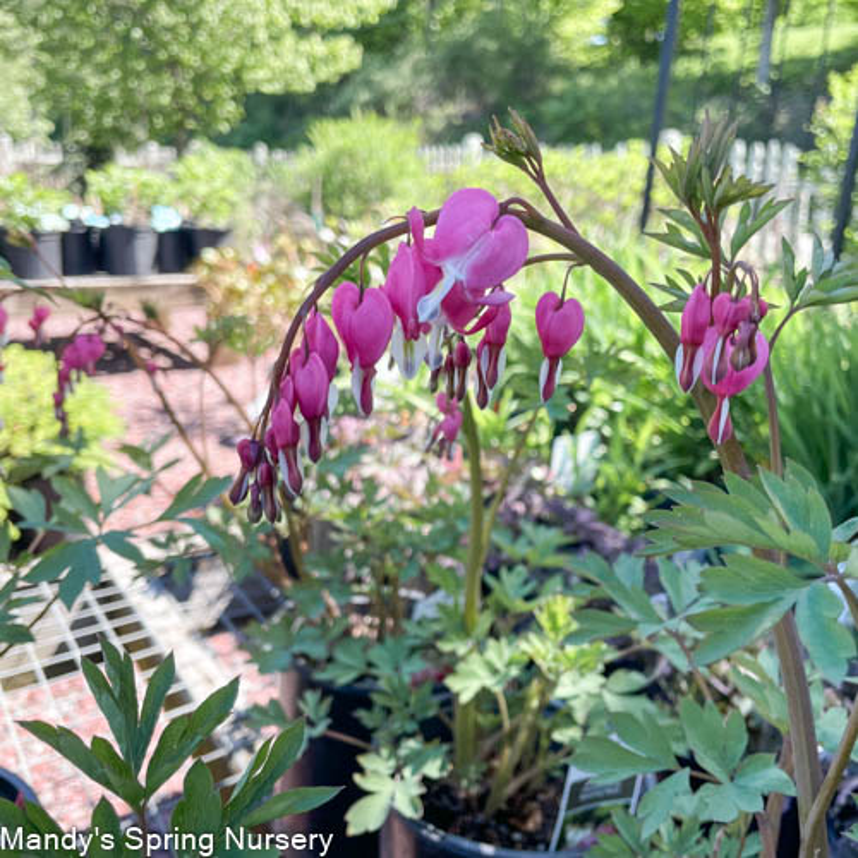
(1) how long is the thing, the drooping flower cluster at (412, 333)
(A) 11.1 centimeters
(B) 20.1 centimeters
(C) 36.5 centimeters
Solution: B
(2) How long does the green stem at (471, 586) measure from end to end?
(A) 67.4 centimeters
(B) 30.0 centimeters
(C) 45.0 centimeters
Solution: B
(3) How far off is the drooping flower cluster at (412, 333) from whoever took this picture?
(A) 41.5 centimeters
(B) 64.7 centimeters
Solution: B
